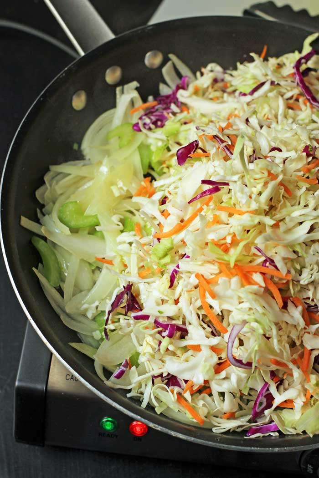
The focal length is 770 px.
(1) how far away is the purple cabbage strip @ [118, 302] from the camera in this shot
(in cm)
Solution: The purple cabbage strip @ [118, 302] sits about 53.1 centimetres away.
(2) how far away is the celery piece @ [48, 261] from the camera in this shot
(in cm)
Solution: The celery piece @ [48, 261] sits about 56.2 centimetres away.
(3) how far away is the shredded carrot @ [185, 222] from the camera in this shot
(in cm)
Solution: The shredded carrot @ [185, 222] sits about 51.7 centimetres away.
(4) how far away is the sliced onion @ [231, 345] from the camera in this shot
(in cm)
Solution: The sliced onion @ [231, 345] sits about 49.0 centimetres away.
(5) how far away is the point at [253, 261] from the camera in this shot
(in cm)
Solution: The point at [253, 261] sits about 50.0 centimetres away.
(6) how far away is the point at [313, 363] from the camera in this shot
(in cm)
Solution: The point at [313, 363] sits about 51.4 centimetres away.
